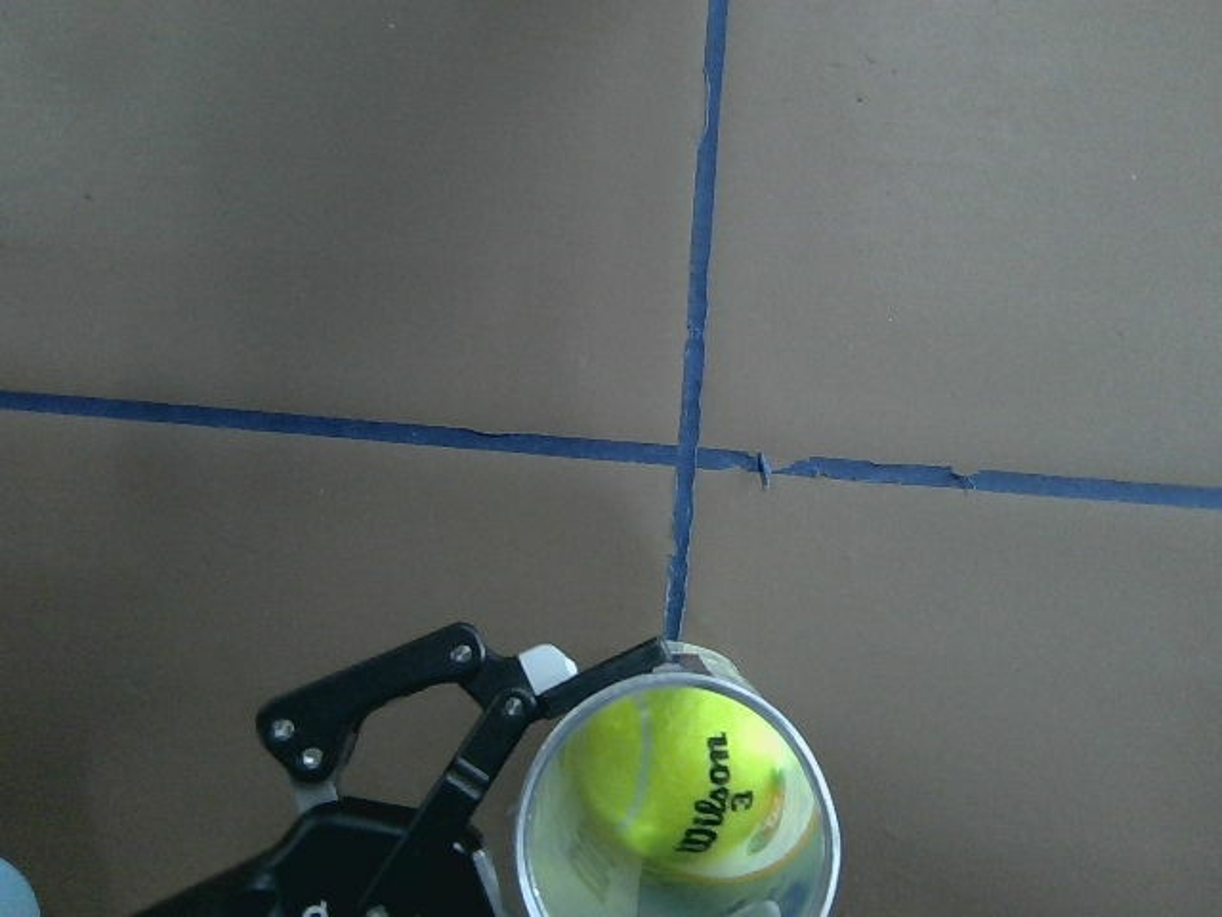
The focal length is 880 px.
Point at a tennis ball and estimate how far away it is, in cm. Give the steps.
Position in the image: (676, 768)
Opposite edges: (645, 691), (724, 856)
Apparent span = √((724 − 645)² + (856 − 691)²) = 183 px
Actual span ≈ 5.1 cm
Depth = focal length × actual span ÷ apparent span = 880 × 5.1 ÷ 183 = 24.5 cm
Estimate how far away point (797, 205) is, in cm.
44.0
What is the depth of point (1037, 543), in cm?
41.4
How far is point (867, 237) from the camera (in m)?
0.436
